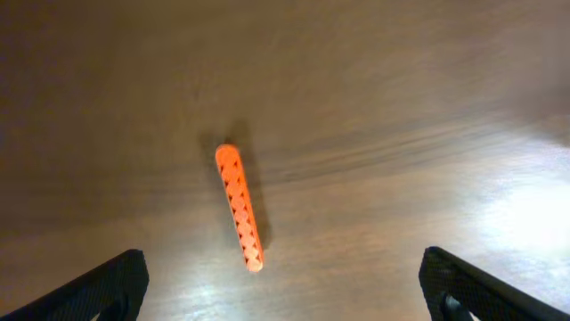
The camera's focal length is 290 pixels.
Determine whether the orange stick is wider than 4 centimetres.
Answer: no
How far is the orange stick from where the picture was taken?
Answer: about 24.5 centimetres
